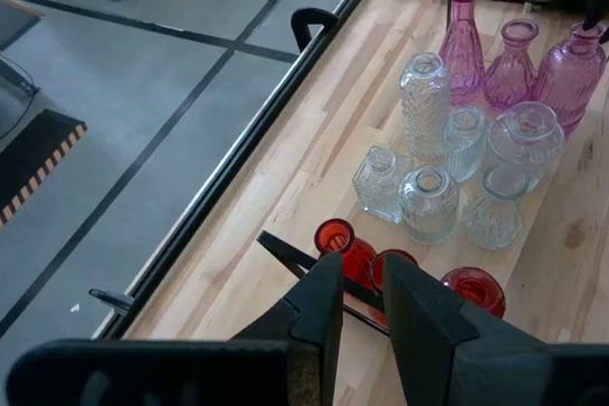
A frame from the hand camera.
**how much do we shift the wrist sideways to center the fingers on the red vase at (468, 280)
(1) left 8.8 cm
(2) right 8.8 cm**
(2)

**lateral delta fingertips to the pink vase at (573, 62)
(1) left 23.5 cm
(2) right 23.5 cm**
(2)

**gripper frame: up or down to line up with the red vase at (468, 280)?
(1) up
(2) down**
(2)

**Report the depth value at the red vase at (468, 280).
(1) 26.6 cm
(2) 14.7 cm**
(1)

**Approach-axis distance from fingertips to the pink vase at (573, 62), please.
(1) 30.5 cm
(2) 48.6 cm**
(1)

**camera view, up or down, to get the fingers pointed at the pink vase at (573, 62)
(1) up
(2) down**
(1)

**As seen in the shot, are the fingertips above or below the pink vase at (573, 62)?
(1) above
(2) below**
(2)

